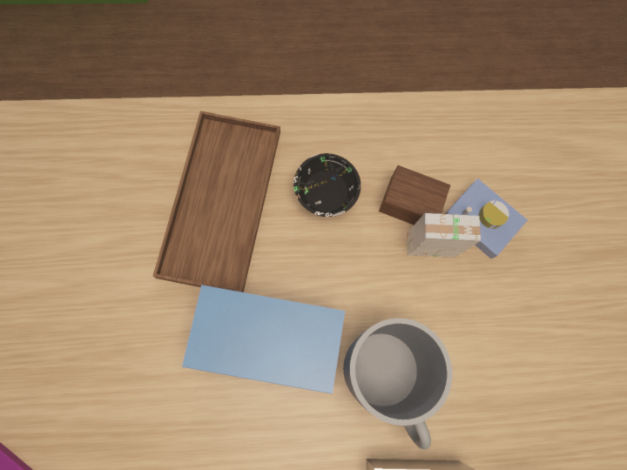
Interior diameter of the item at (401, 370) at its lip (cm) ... 8.3 cm
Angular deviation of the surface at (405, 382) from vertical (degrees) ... 90 deg
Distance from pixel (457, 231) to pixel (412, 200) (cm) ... 7.0 cm
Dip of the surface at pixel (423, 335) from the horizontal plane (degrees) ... 87 deg
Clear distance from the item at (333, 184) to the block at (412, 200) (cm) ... 2.8 cm
